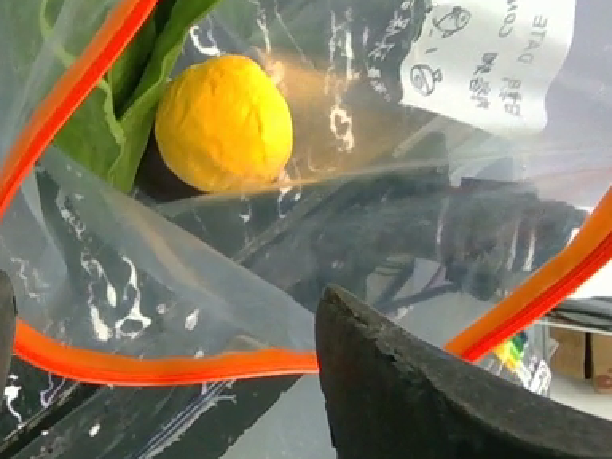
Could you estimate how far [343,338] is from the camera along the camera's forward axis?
12.2 cm

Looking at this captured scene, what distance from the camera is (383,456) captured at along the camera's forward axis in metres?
0.100

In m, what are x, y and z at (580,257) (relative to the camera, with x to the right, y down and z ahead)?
(0.070, 0.007, 0.196)

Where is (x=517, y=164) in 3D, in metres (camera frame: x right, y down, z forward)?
(0.059, -0.019, 0.211)

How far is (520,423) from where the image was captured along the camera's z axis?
0.077 meters

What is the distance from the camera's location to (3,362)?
5.17 inches

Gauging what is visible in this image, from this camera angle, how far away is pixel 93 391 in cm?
39.8

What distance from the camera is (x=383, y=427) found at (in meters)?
0.100

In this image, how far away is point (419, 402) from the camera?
0.087 m

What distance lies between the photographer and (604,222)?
189 millimetres

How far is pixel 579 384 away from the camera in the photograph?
10.335 feet
